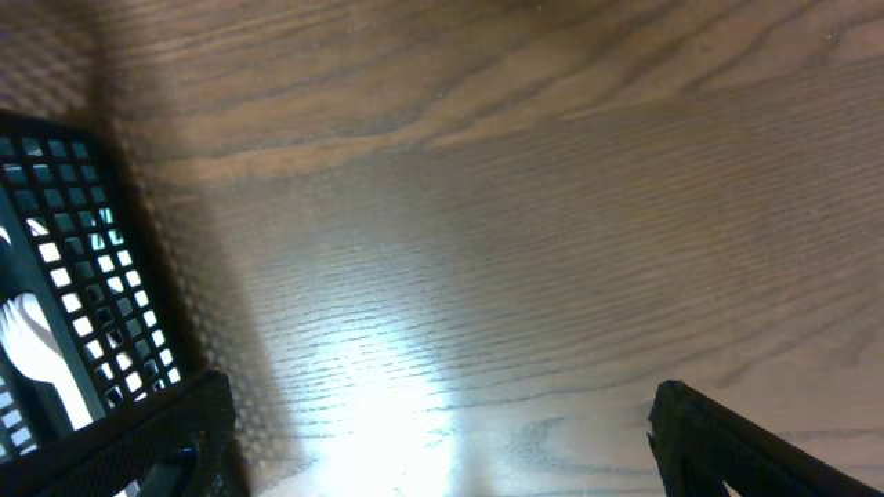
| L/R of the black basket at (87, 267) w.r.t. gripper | Left |
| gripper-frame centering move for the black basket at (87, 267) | Left: 173 mm, down: 28 mm |
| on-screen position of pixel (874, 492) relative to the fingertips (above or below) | Below |
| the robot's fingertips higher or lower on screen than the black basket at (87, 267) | Lower |
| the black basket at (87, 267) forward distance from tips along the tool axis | 121 mm |
